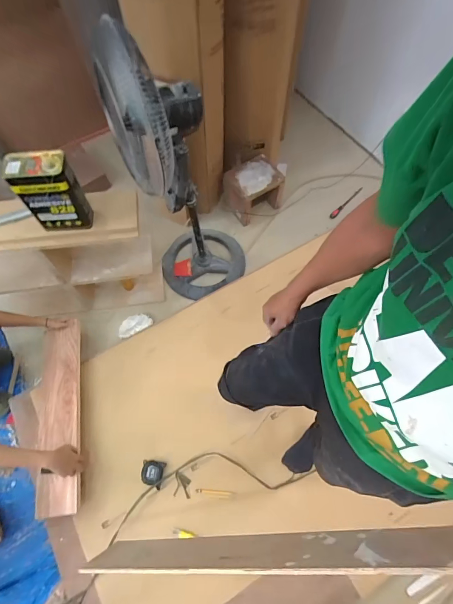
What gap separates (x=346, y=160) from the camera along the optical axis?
1.937 meters

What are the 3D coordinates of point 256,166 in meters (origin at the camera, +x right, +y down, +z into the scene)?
(0.162, -0.739, 1.779)

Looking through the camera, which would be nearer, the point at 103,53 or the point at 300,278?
the point at 300,278

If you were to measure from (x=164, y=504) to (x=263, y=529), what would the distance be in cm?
36.4

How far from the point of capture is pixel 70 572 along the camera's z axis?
41.30 inches

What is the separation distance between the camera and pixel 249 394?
2.405 feet

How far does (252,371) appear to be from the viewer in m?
0.690

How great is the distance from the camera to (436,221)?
23.4cm

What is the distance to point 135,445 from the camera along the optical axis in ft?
4.039

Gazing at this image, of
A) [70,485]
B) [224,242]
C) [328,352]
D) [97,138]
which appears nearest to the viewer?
[328,352]

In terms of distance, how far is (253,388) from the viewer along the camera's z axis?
708 millimetres

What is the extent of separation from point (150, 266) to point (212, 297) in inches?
12.58

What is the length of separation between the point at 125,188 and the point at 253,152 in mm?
842

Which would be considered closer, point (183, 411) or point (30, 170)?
point (30, 170)

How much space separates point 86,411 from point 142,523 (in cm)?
45.1

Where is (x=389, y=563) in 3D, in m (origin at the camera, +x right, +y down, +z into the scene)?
(0.278, 0.447, 0.546)

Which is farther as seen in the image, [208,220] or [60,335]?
[208,220]

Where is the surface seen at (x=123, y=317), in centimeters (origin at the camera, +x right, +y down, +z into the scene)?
(-51.7, 7.7, 157.3)

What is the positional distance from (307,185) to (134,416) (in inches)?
62.81

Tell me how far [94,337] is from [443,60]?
7.247 ft

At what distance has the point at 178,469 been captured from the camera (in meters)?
1.197

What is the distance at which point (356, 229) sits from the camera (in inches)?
18.08

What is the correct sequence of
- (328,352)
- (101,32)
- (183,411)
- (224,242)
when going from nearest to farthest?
(328,352) → (101,32) → (183,411) → (224,242)
